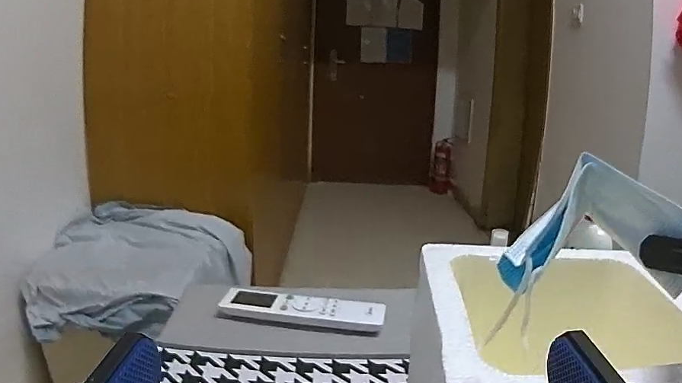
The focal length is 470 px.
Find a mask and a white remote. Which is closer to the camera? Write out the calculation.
Mask: pixel (619, 204), depth ~ 23.6 cm
White remote: pixel (304, 308), depth ~ 52.6 cm
Depths: 23.6 < 52.6
Answer: mask
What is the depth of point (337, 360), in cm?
46.0
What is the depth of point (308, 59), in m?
3.550
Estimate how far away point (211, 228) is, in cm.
140.0
